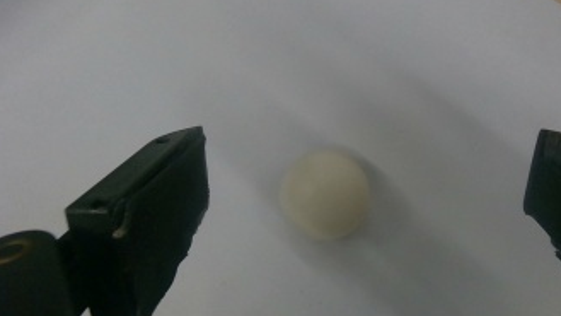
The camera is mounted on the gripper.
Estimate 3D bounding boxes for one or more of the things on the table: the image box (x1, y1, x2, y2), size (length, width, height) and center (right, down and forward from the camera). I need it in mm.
white ball: [280, 150, 370, 239]; [37, 35, 37]; [22, 19, 173] mm

